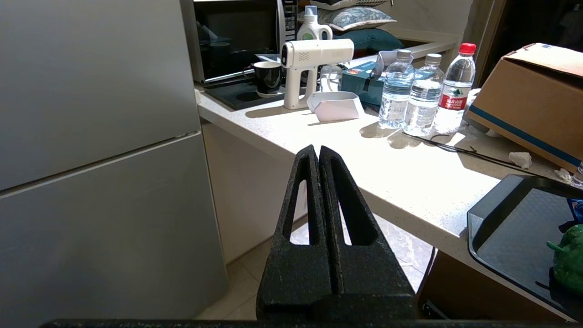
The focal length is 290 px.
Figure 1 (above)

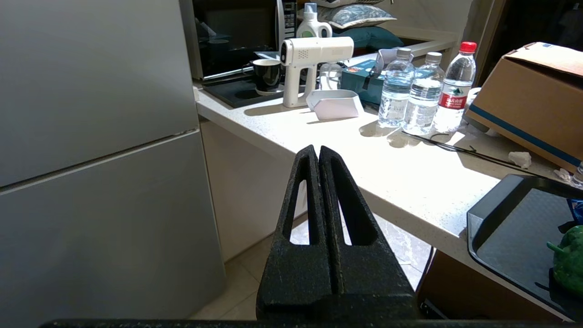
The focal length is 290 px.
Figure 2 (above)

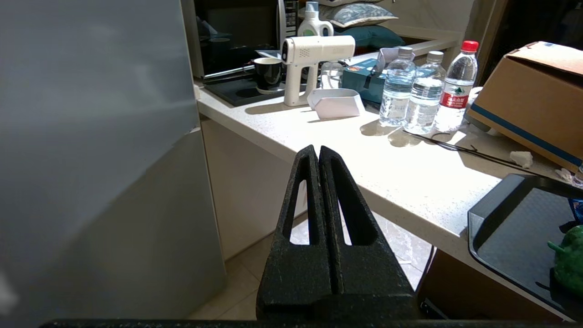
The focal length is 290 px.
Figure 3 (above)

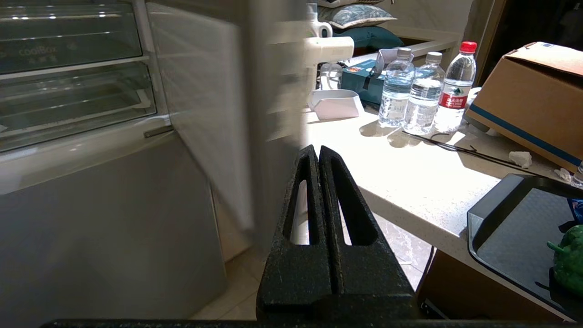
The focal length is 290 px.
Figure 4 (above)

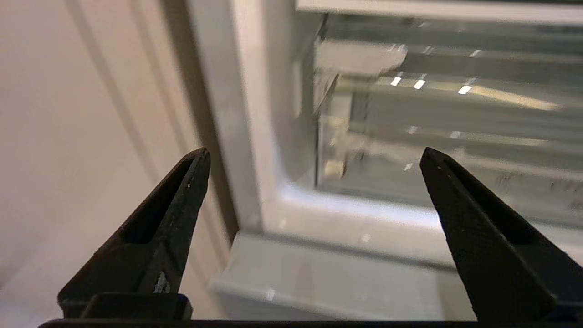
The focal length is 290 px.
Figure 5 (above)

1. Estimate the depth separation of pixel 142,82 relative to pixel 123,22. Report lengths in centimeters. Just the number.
2.9
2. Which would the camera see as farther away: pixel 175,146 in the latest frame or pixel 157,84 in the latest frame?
pixel 175,146 in the latest frame
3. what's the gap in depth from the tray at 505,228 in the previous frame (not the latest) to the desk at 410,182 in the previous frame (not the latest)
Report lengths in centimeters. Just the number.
8.4
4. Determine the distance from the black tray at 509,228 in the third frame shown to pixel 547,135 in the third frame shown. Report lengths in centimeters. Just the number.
23.0
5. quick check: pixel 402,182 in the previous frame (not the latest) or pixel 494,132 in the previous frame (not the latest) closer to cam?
pixel 402,182 in the previous frame (not the latest)
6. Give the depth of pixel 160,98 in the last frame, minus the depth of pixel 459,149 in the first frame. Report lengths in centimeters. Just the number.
-36.6
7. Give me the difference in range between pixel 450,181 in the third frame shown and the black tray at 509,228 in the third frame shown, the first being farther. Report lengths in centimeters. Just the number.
8.3
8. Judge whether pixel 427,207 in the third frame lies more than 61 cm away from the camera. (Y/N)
N
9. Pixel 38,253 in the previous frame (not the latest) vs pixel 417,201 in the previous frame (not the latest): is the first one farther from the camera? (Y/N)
Y
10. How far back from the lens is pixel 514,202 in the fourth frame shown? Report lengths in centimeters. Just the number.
44.9
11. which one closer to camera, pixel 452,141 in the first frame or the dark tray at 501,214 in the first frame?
dark tray at 501,214 in the first frame
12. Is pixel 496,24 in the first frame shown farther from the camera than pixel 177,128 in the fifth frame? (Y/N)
Y
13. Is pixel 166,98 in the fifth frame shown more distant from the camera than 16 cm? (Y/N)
Y
